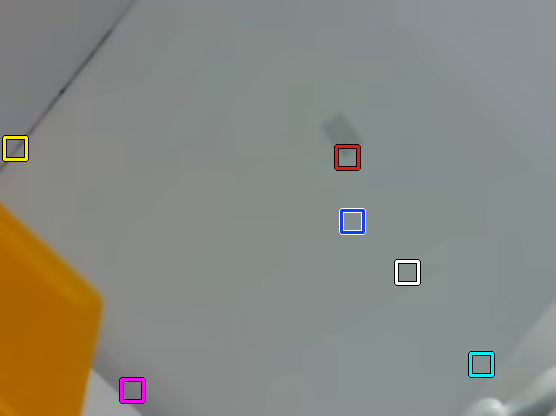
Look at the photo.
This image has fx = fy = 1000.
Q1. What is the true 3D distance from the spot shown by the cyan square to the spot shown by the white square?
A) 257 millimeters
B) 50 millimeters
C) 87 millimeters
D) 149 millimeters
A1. C)

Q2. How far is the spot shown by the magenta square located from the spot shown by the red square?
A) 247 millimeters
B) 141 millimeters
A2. A)

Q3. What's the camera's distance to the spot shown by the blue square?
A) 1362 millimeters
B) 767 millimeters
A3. B)

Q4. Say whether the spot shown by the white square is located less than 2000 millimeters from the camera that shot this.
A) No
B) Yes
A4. B)

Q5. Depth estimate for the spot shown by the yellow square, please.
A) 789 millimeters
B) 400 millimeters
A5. A)

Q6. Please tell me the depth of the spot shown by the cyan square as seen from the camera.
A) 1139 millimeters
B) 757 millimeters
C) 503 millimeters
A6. B)

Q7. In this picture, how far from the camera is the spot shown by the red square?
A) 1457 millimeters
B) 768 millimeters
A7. B)

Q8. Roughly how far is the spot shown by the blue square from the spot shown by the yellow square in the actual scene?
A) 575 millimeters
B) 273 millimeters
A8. B)

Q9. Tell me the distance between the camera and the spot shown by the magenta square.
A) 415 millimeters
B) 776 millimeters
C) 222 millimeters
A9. B)

